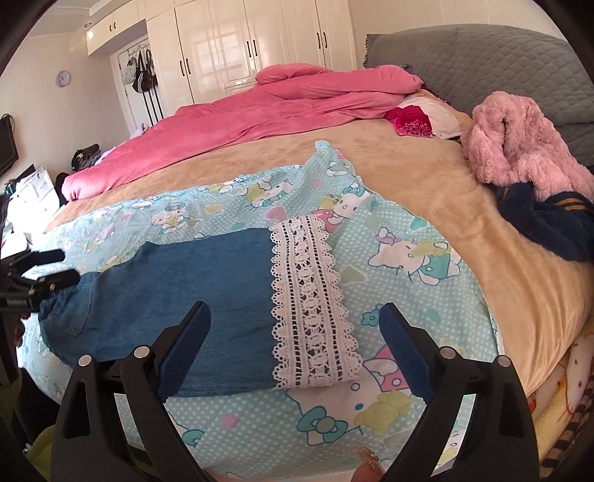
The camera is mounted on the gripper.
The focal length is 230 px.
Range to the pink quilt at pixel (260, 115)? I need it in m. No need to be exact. About 0.76 m.
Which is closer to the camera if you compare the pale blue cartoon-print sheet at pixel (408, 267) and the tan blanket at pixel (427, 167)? The pale blue cartoon-print sheet.
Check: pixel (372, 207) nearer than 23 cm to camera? No.
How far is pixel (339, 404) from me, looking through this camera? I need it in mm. About 145 mm.
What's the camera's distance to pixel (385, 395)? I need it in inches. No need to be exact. About 6 in.
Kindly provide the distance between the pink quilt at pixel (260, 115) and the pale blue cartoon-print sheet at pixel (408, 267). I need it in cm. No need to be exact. About 79 cm.
